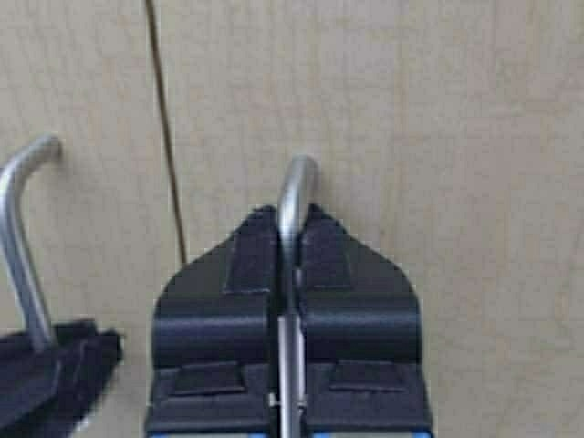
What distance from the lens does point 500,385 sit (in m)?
0.202

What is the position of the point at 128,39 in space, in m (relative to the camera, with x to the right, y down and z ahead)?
(-0.050, -0.043, 0.152)

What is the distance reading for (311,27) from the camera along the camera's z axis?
0.146 meters

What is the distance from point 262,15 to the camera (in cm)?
14.5

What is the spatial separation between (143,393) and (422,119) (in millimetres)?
155

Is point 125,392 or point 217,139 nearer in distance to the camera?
point 217,139

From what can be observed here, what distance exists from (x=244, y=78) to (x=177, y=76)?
1.8 cm

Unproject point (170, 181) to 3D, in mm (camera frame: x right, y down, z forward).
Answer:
(-44, -7, 174)

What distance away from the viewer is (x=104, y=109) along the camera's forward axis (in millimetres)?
163

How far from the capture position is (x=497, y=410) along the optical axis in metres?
0.208

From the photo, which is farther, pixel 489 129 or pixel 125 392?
pixel 125 392

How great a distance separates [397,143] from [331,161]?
1.9 centimetres

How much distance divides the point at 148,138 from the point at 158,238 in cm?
3.6

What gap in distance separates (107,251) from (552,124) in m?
0.141

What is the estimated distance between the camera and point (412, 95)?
152 millimetres

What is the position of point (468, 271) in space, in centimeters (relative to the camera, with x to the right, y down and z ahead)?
(4.5, 2.0, 17.9)

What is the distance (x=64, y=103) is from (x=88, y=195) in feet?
0.101

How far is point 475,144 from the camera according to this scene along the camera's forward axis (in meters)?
0.158

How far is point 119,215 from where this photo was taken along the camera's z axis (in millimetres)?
184

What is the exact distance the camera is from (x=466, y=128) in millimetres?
155

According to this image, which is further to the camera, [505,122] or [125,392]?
[125,392]
